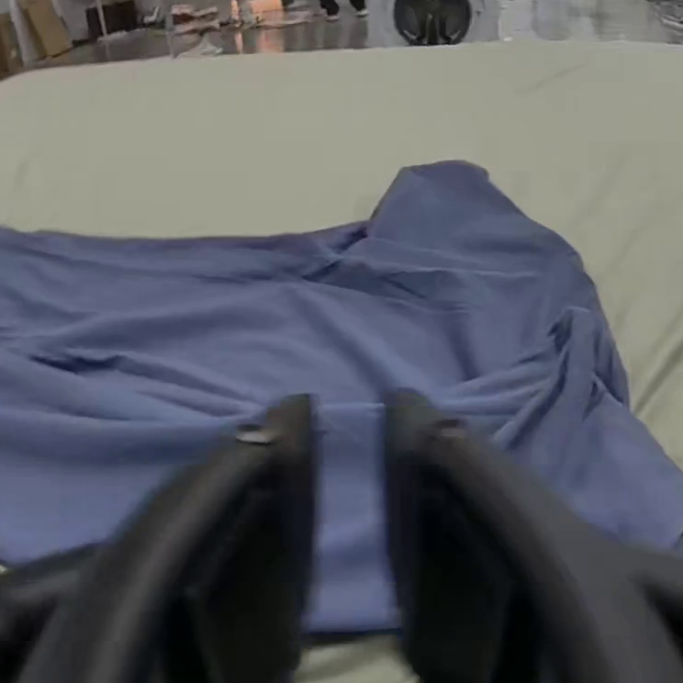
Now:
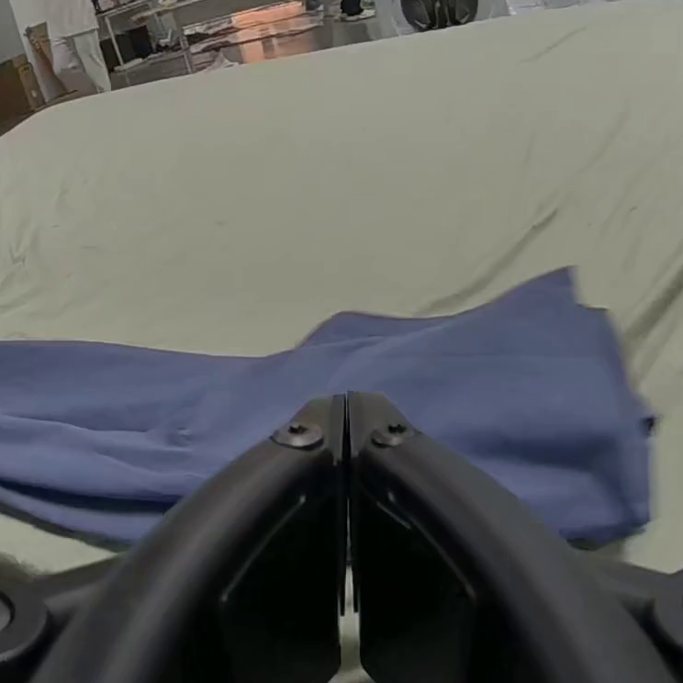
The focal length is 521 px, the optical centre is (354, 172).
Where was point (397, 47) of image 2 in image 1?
[392, 58]
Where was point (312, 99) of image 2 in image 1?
[294, 105]
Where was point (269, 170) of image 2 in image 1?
[241, 179]
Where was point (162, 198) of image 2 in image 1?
[124, 195]
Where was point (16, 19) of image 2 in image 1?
out of view
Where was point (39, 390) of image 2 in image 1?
out of view
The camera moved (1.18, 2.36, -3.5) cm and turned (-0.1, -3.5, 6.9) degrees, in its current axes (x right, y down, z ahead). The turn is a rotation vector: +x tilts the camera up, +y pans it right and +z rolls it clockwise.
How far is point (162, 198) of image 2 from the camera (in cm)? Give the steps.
Same point in image 1: (124, 195)
Lens distortion: too large to triangulate
Estimated depth ≈ 62.9 cm
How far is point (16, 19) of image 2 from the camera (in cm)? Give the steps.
Same point in image 1: out of view, so can't triangulate
Estimated depth ≈ 492.9 cm
